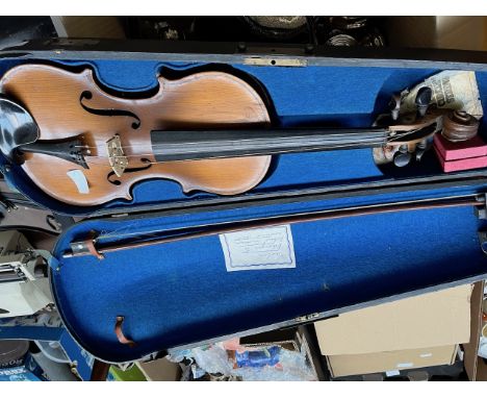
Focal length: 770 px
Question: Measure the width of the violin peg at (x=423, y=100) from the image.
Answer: 1.6 centimetres

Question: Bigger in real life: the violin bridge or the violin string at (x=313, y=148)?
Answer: the violin string

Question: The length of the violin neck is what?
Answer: 26.5 centimetres

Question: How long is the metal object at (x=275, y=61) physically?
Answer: 6.7 centimetres

